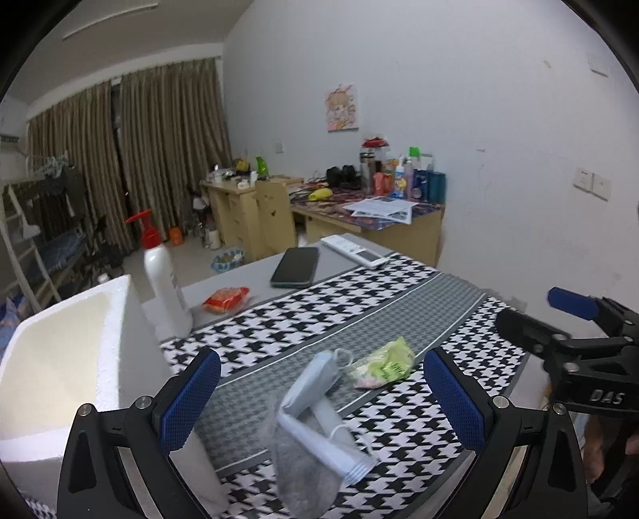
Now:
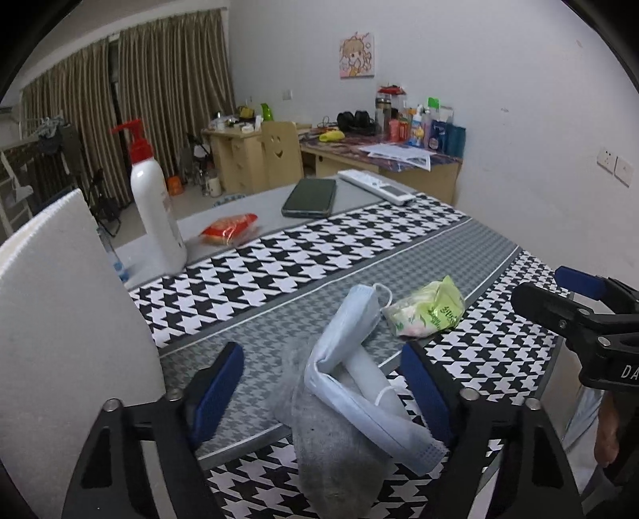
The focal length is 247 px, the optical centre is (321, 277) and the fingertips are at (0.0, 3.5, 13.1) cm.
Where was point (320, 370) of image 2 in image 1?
[286, 413]
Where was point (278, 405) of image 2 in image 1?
[263, 436]
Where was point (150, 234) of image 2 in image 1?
[160, 302]
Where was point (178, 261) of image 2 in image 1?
[186, 327]
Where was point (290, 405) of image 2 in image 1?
[271, 437]
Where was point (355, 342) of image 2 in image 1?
[317, 394]
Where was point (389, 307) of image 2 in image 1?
[349, 366]
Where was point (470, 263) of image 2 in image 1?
[431, 319]
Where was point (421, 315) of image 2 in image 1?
[372, 372]
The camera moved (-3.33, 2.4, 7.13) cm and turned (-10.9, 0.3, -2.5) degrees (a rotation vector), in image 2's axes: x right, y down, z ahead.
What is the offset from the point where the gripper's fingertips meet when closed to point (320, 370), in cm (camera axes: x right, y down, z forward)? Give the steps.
Same point in image 1: (286, 413)
Lens distortion: too large to triangulate
Estimated depth ≈ 12.5 cm
Right of the camera ≈ -0.1 cm
Down from the camera ≈ 5.0 cm
From the fingertips = (right, down, depth) - fingertips = (-0.1, 5.0, 12.5) - (0.0, 3.5, 13.1) = (-0.1, 1.5, -0.6) cm
Between the fingers? maybe
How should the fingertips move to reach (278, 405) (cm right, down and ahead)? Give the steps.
Same point in image 1: (263, 436)
Lens distortion: too large to triangulate
Estimated depth ≈ 14.9 cm
Right of the camera ≈ -2.9 cm
Down from the camera ≈ 8.6 cm
From the fingertips = (right, down, depth) - fingertips = (-2.9, 8.6, 14.9) - (0.0, 3.5, 13.1) = (-2.9, 5.1, 1.8) cm
Between the fingers? no
